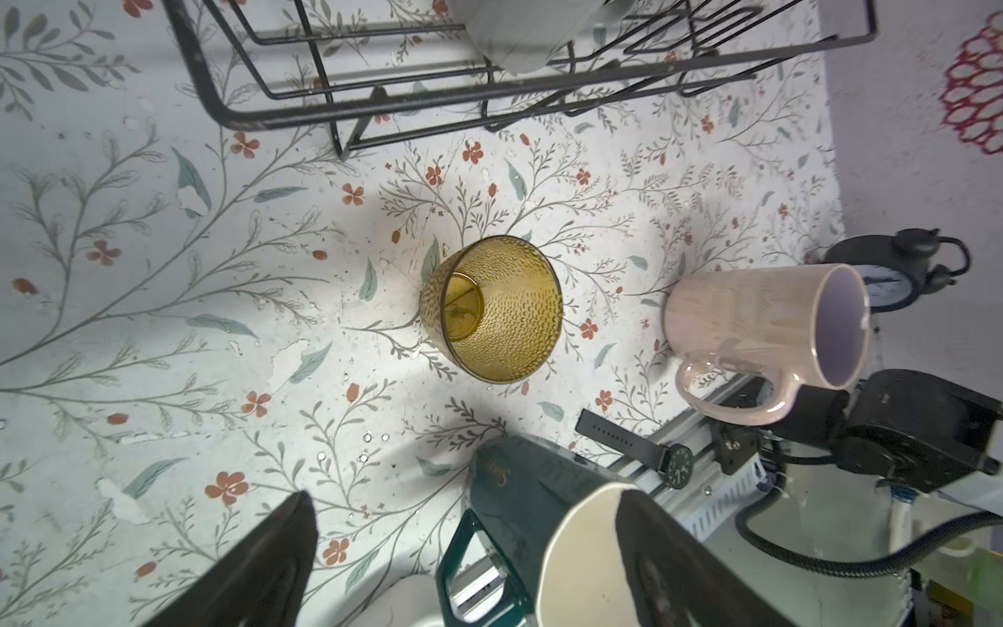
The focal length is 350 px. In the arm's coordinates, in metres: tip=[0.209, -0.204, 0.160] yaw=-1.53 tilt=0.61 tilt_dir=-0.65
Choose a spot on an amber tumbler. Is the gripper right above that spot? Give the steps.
Amber tumbler: at (492, 309)
Where the gripper would land: (385, 390)
Gap right in the image ≈ 0.070 m
Gap up in the image ≈ 0.049 m
Image right, in the arm's axes = (cos(yaw), sin(yaw)) = (cos(-1.53), sin(-1.53)) = (0.041, -0.999)
Image up, in the arm's axes = (-sin(yaw), cos(yaw)) = (0.999, 0.041)
Move = gap right × image right + gap up × image up = 0.070 × (0.041, -0.999) + 0.049 × (0.999, 0.041) = (0.052, -0.068) m
Goal = tip + move = (0.209, -0.204) + (0.052, -0.068) = (0.261, -0.272) m
Distance to move = √(0.052² + (-0.068)²) = 0.086 m
Lined up (within 0.02 m)? 0.086 ≥ 0.02, so no
